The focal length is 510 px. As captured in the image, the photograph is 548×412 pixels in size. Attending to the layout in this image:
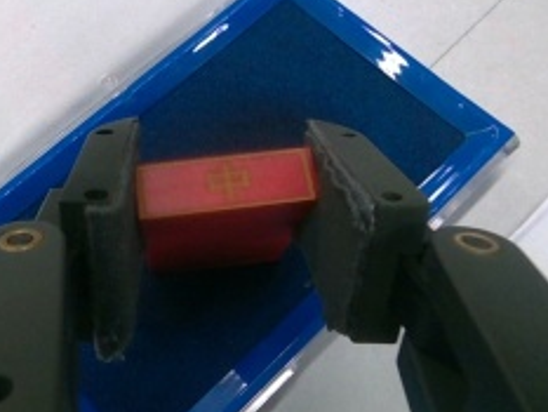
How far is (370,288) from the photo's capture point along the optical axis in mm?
89

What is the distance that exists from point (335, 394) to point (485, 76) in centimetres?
10.7

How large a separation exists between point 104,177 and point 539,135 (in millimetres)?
133

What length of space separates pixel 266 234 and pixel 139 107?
57mm

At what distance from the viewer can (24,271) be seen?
0.07 meters

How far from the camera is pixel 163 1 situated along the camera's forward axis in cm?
17.2

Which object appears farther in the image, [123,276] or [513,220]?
[513,220]

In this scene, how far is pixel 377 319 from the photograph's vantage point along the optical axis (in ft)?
0.30

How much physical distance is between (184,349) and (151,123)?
6.2cm

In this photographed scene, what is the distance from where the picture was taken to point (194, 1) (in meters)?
0.17

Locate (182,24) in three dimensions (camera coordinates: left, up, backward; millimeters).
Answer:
(31, 61, -169)

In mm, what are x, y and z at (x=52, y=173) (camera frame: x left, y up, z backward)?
(59, 9, -130)

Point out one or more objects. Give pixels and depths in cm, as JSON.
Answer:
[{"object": "open blue-rimmed plastic case", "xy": [382, 107], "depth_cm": 14.7}]

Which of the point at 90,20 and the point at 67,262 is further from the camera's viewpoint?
the point at 90,20

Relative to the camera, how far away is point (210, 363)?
0.12 metres

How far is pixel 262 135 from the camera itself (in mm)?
141

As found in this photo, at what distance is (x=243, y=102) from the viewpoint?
144 millimetres

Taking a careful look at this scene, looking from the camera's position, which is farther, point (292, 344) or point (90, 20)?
point (90, 20)
